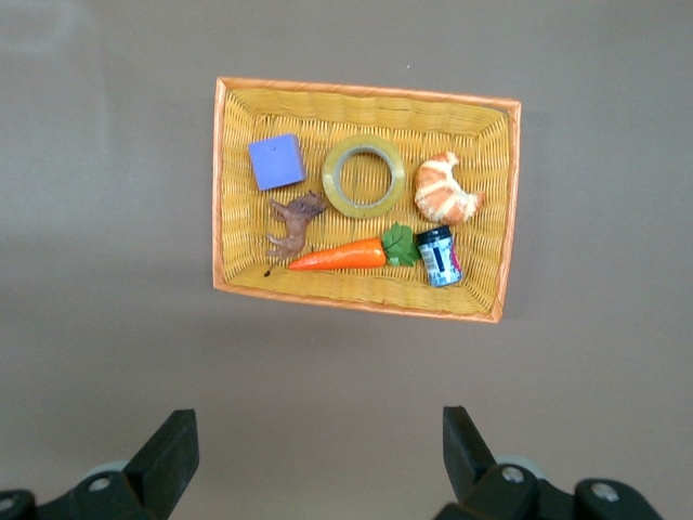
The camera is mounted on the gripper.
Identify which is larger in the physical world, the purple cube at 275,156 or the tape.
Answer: tape
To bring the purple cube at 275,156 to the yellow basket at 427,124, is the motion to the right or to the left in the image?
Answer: right
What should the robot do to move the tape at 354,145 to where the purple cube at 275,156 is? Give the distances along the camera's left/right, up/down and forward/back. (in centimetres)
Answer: 10.5 left, 2.2 down, 2.8 back
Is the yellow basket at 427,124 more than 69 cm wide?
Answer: No
